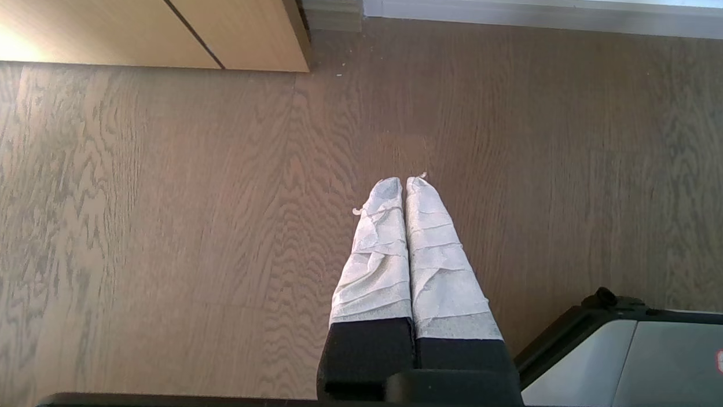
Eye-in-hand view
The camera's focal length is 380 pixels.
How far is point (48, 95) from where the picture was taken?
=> 716 mm
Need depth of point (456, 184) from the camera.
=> 655 mm
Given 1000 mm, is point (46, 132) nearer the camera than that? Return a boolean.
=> True
